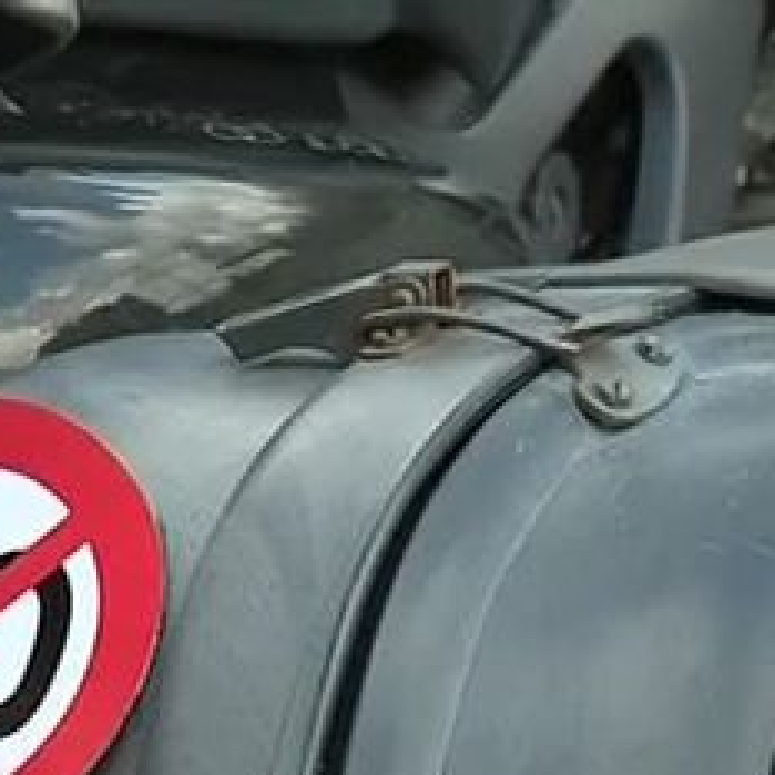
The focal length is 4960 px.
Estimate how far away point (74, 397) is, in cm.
99.1
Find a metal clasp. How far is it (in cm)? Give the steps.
Location: (434, 304)
Opposite edges: (224, 324), (676, 354)
Size in pixels = √((676 - 224)² + (354 - 324)²) = 453 px
Physical size ≈ 8.9 cm
Depth = focal length · physical size / size in pixels = 4960 · 8.9 / 453 = 97.4 cm
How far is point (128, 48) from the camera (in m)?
1.275
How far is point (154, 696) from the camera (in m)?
0.937
